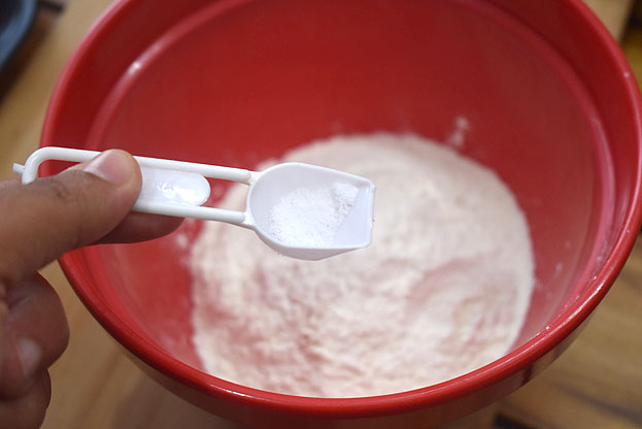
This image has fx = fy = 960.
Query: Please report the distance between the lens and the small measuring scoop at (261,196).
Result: 0.302 m
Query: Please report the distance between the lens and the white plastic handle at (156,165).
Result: 0.282 m
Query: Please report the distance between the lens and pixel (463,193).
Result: 0.395 m
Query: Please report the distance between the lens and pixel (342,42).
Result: 0.383 m
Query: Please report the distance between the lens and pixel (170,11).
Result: 0.348 m
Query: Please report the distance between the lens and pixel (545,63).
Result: 0.338 m
